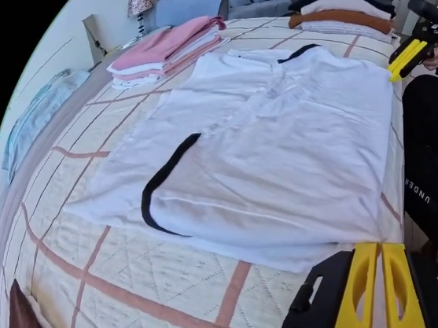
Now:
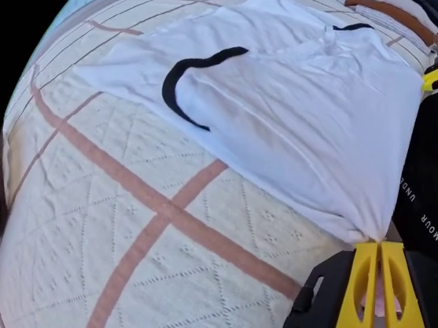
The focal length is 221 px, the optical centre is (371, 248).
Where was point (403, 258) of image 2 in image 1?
moved
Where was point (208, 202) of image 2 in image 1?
[245, 321]
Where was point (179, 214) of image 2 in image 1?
out of view
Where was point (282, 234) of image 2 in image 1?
hidden
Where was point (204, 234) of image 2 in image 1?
out of view
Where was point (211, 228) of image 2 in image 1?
out of view
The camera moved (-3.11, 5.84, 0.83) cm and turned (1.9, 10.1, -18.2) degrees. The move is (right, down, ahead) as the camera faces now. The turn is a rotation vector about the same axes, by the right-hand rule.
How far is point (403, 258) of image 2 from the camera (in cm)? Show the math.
In image 1: it moved, so can't triangulate
Depth by eye: about 11.3 cm
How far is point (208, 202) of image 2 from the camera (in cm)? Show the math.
In image 1: (245, 321)
Lens distortion: too large to triangulate
Depth by eye: about 13.1 cm
